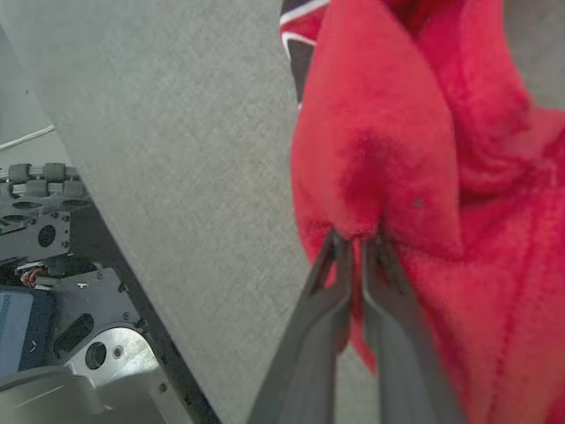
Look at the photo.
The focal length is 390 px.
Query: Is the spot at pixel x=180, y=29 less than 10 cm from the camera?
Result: Nope.
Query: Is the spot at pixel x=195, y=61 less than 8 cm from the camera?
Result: Nope.
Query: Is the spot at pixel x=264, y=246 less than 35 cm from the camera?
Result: Yep.
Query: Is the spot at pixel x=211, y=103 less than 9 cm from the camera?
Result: Nope.
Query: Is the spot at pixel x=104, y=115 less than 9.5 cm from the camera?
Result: Nope.
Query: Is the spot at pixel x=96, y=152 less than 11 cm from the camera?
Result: Nope.
